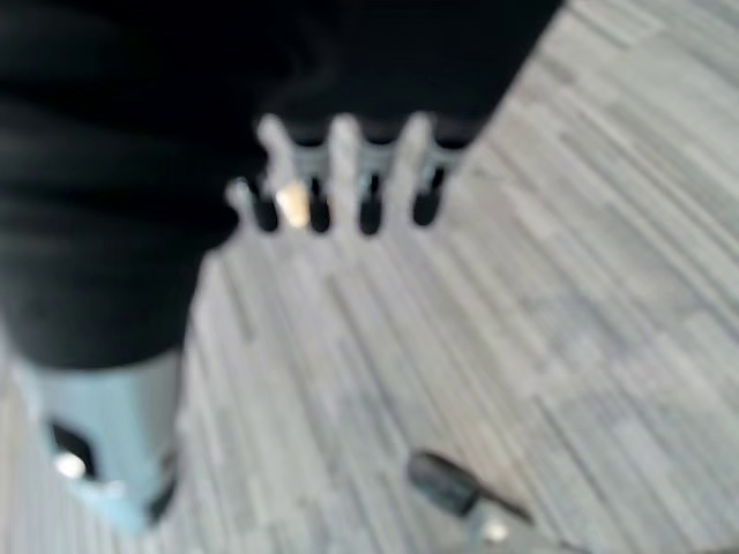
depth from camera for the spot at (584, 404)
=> About 524 mm.
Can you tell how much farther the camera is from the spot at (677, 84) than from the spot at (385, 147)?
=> The gap is 517 mm.
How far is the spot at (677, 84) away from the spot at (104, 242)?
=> About 920 mm.
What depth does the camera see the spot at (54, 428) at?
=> 112 mm.
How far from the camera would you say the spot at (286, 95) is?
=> The spot at (286, 95) sits about 73 mm away.
